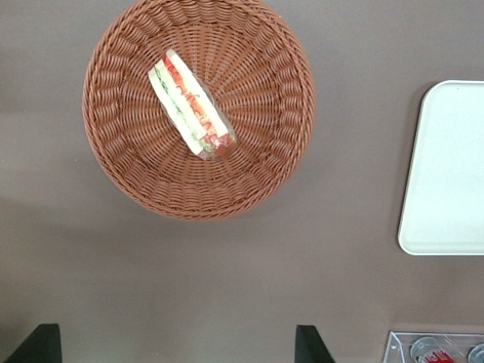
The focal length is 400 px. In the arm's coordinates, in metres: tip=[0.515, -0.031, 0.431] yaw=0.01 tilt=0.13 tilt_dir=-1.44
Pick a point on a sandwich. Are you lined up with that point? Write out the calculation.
Sandwich: pixel (191, 106)
Spot straight below the gripper: (195, 155)
Gap right in the image ≈ -0.002 m
Gap up in the image ≈ 0.072 m
Image right, in the arm's axes = (cos(yaw), sin(yaw)) = (cos(0.01), sin(0.01)) = (1.000, 0.010)
Image up, in the arm's axes = (-sin(yaw), cos(yaw)) = (-0.010, 1.000)
Move = gap right × image right + gap up × image up = -0.002 × (1.000, 0.010) + 0.072 × (-0.010, 1.000) = (-0.003, 0.072) m
Goal = tip + move = (0.515, -0.031) + (-0.003, 0.072) = (0.512, 0.041) m
Length of the move = √((-0.003)² + 0.072²) = 0.072 m
Lined up (within 0.02 m)? 0.072 ≥ 0.02, so no
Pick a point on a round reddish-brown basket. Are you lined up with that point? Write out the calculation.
Round reddish-brown basket: pixel (116, 168)
Spot straight below the gripper: (195, 155)
Gap right in the image ≈ -0.105 m
Gap up in the image ≈ -0.010 m
Image right, in the arm's axes = (cos(yaw), sin(yaw)) = (cos(0.01), sin(0.01)) = (1.000, 0.010)
Image up, in the arm's axes = (-sin(yaw), cos(yaw)) = (-0.010, 1.000)
Move = gap right × image right + gap up × image up = -0.105 × (1.000, 0.010) + (-0.010) × (-0.010, 1.000) = (-0.105, -0.011) m
Goal = tip + move = (0.515, -0.031) + (-0.105, -0.011) = (0.410, -0.042) m
Length of the move = √((-0.105)² + (-0.011)²) = 0.106 m
Lined up (within 0.02 m)? 0.106 ≥ 0.02, so no
